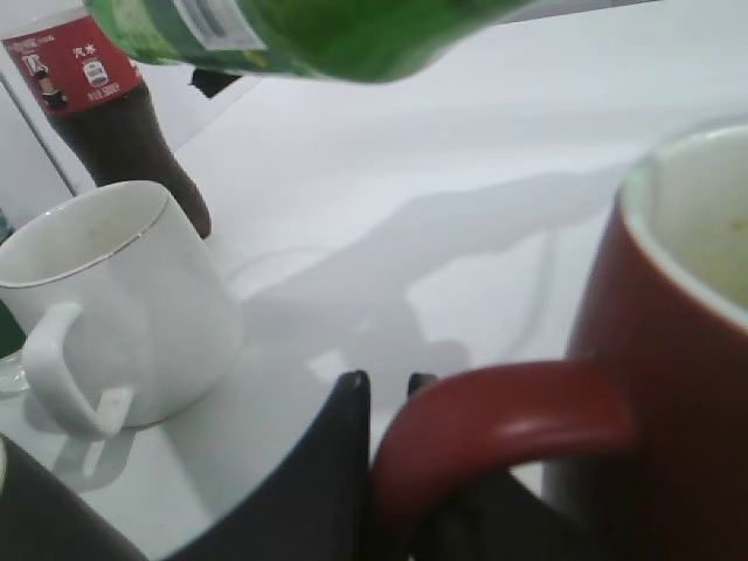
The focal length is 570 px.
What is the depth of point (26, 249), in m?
0.270
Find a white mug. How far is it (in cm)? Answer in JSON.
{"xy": [104, 304], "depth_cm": 23.4}
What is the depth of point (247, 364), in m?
0.289
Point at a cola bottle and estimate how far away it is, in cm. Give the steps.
Position in the image: (104, 104)
Endpoints: (76, 155), (153, 107)
Size in the image = sqrt((153 - 76)**2 + (155 - 107)**2) = 91 px
Actual size ~ 5.4 cm
Distance from the camera = focal length * actual size / size in the image = 570 * 5.4 / 91 = 33.8 cm
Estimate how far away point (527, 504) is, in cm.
7.3
